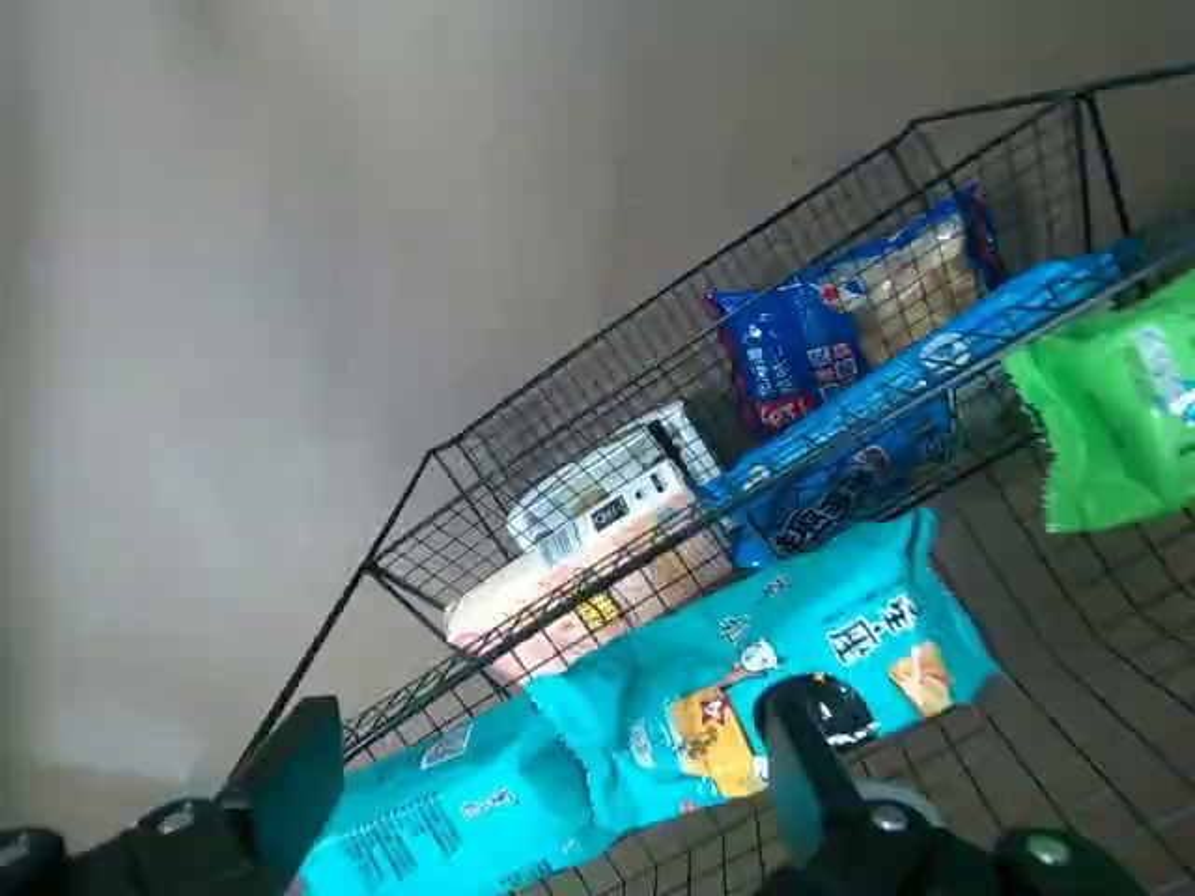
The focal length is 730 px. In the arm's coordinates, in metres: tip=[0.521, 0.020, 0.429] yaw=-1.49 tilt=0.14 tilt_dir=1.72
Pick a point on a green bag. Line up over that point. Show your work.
Green bag: pixel (1121, 402)
Where the gripper would land: (646, 503)
Error right in the picture ~ 0.126 m
Error up in the picture ~ 0.063 m
Picture right, in the arm's axes = (cos(yaw), sin(yaw)) = (cos(-1.49), sin(-1.49)) = (0.081, -0.997)
Picture up, in the arm's axes = (-sin(yaw), cos(yaw)) = (0.997, 0.081)
Move = error right * picture right + error up * picture up = 0.126 * (0.081, -0.997) + 0.063 * (0.997, 0.081) = (0.073, -0.121) m
Target = tip + move = (0.521, 0.020) + (0.073, -0.121) = (0.594, -0.101) m
Length of the move = sqrt(0.073**2 + (-0.121)**2) = 0.141 m
Lined up before the move (within 0.02 m)? 0.141 >= 0.02, so no
